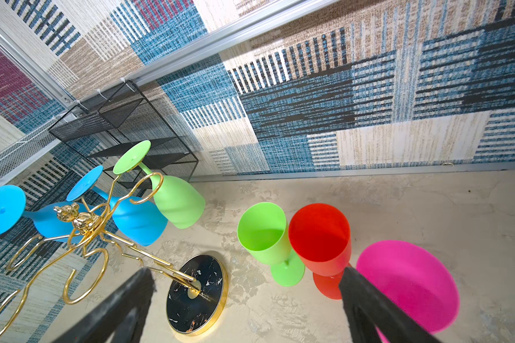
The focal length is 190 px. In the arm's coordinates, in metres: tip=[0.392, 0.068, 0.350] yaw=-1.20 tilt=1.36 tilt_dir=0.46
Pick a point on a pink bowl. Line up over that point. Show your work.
Pink bowl: at (406, 272)
Where the gripper would land: below the image
Offset right in the image ~ 0.126 m
Offset up in the image ~ 0.066 m
Image right, in the arm's axes = (cos(yaw), sin(yaw)) = (cos(-1.20), sin(-1.20)) = (0.362, -0.932)
Image up, in the arm's axes = (-sin(yaw), cos(yaw)) = (0.932, 0.362)
Move = offset right * image right + offset up * image up = 0.126 * (0.362, -0.932) + 0.066 * (0.932, 0.362) = (0.107, -0.094) m
Goal = tip + move = (0.392, 0.068) + (0.107, -0.094) = (0.499, -0.026) m
Distance to move = sqrt(0.107**2 + (-0.094)**2) = 0.142 m
Lined up before the move (within 0.02 m)? 0.142 >= 0.02, so no
